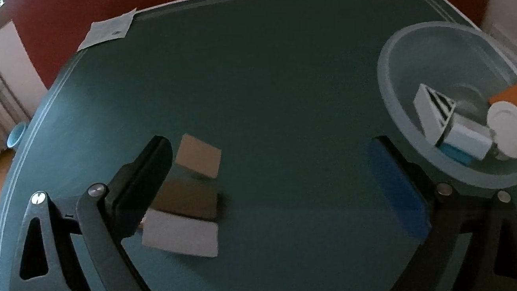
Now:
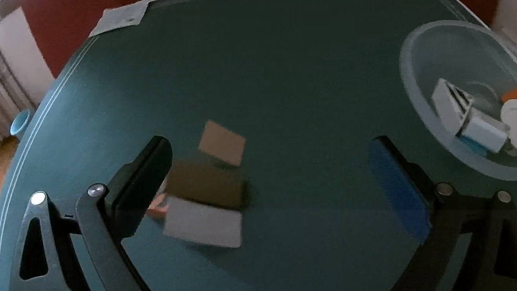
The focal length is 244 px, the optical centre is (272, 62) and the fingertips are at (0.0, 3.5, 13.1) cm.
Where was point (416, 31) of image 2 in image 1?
[397, 34]
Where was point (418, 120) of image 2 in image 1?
[396, 129]
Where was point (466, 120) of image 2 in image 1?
[447, 127]
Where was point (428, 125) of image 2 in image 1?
[406, 135]
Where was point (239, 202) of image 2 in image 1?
[215, 213]
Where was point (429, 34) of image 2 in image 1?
[411, 37]
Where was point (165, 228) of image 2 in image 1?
[144, 238]
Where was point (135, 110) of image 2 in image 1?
[122, 122]
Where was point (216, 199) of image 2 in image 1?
[191, 211]
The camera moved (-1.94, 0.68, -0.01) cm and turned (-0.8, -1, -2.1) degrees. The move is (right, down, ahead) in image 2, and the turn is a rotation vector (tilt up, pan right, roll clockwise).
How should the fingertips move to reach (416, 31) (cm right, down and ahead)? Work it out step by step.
In image 1: (397, 34)
Lens distortion: too large to triangulate
Depth by eye ≈ 23.1 cm
Right of the camera ≈ 15.7 cm
Down from the camera ≈ -3.4 cm
Offset = (right, down, depth) - fingertips = (15.7, -3.4, 23.1) - (0.0, 3.5, 13.1) = (15.7, -6.9, 10.0) cm
Is that point where the fingertips would close? no
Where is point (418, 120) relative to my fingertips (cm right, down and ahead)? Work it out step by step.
In image 1: (396, 129)
Lens distortion: too large to triangulate
Depth by eye ≈ 18.8 cm
Right of the camera ≈ 13.3 cm
Down from the camera ≈ 5.3 cm
Offset = (right, down, depth) - fingertips = (13.3, 5.3, 18.8) - (0.0, 3.5, 13.1) = (13.3, 1.8, 5.7) cm
Is that point where the fingertips would close? no
